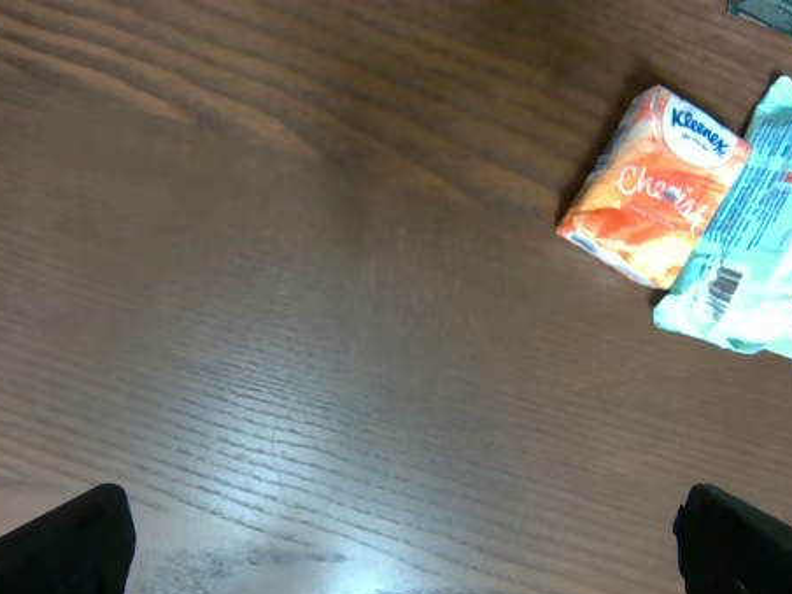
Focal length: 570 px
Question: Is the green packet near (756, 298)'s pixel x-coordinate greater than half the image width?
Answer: yes

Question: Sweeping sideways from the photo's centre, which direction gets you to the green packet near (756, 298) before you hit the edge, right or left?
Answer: right

